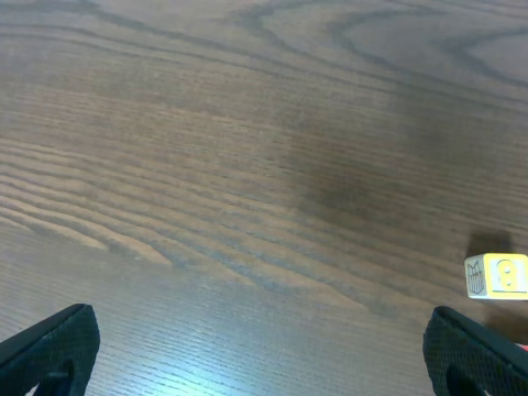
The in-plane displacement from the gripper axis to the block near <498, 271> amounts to 6 inches right and 3 inches down.
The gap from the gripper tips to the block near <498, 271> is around 9 inches.
